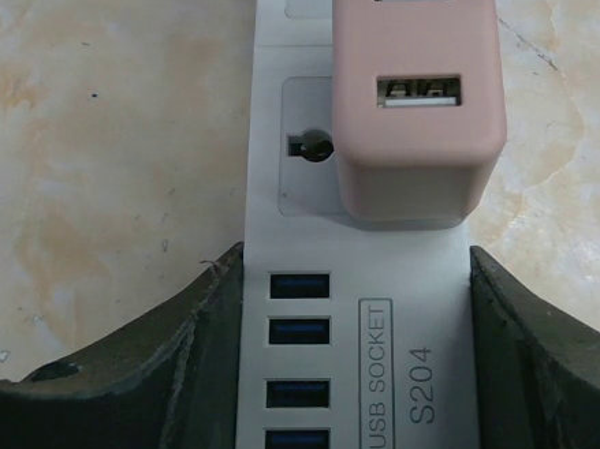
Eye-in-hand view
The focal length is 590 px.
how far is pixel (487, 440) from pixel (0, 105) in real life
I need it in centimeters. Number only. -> 15.0
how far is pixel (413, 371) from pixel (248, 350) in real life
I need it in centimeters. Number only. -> 3.4
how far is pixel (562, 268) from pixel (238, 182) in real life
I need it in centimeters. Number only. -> 9.3
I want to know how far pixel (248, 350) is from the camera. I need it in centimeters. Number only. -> 12.3
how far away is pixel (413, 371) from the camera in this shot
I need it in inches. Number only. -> 4.7
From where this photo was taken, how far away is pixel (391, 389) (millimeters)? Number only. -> 118
